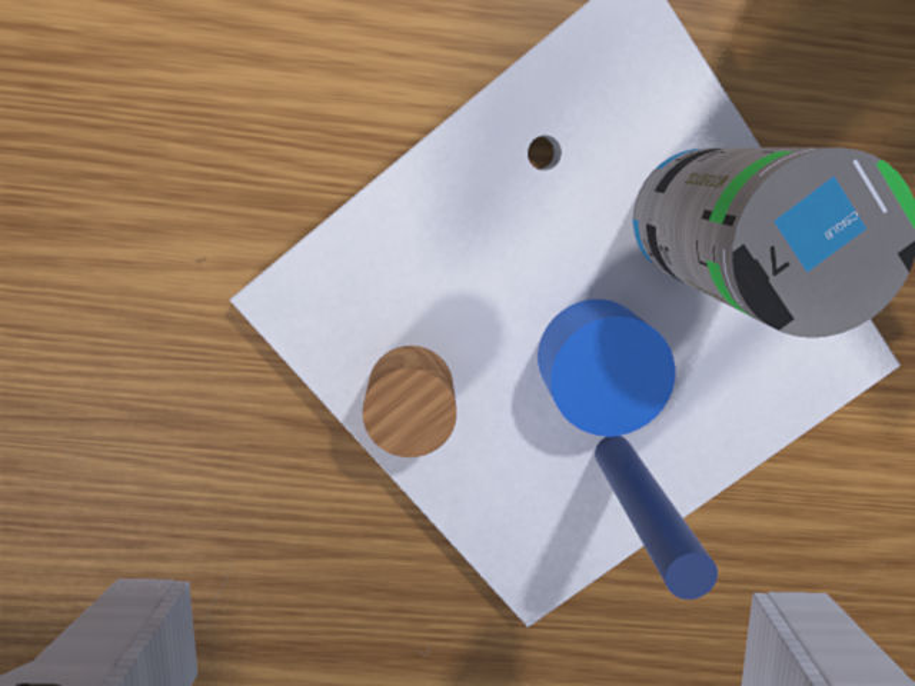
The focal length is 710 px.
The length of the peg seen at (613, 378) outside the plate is 0.021 m.
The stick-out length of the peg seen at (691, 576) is 0.061 m.
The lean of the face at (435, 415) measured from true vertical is 90 deg.
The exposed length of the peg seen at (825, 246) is 0.062 m.
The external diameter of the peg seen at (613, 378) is 0.031 m.
